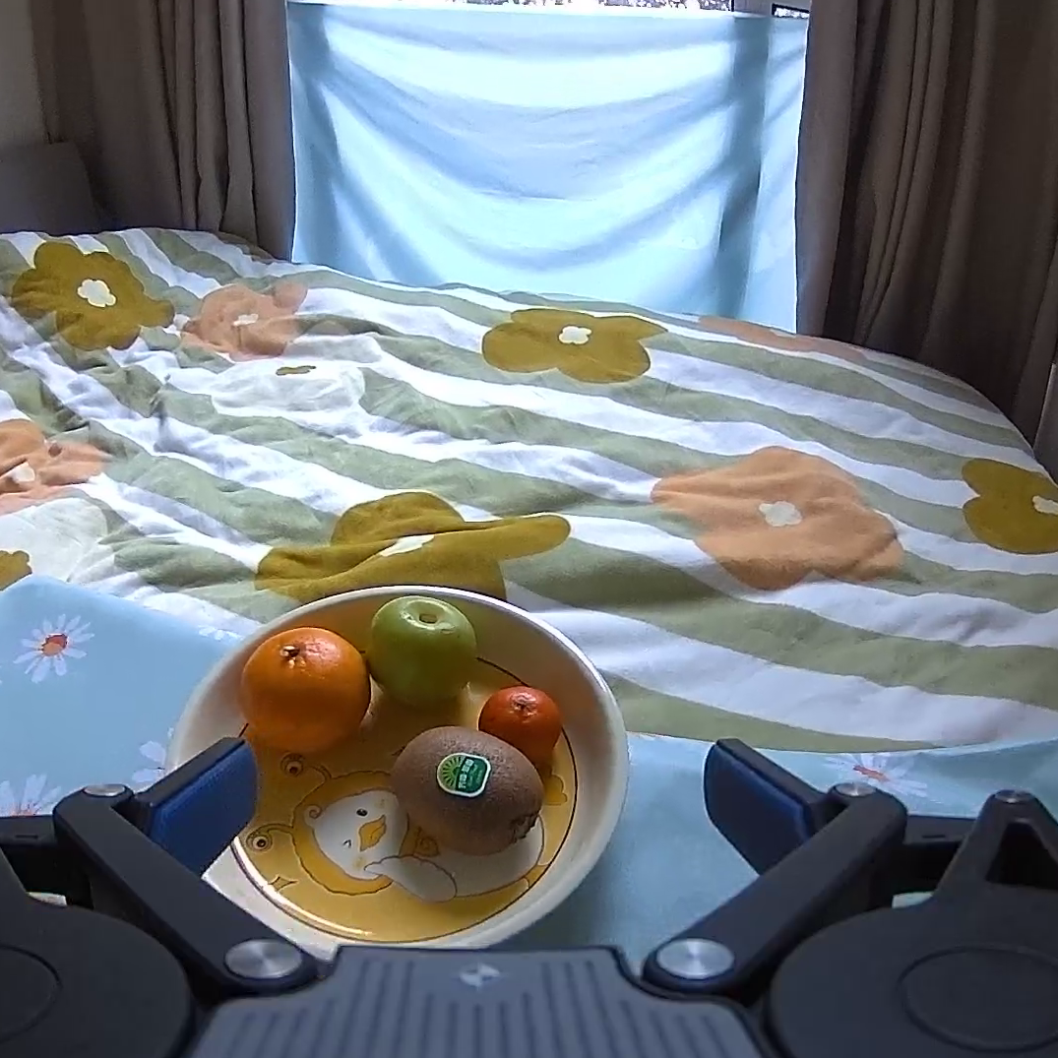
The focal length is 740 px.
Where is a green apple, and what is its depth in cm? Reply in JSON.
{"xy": [419, 645], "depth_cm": 33.0}
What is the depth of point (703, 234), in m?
1.358
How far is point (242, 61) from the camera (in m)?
1.229
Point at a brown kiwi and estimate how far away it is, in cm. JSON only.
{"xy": [474, 818], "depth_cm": 27.8}
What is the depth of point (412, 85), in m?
1.309
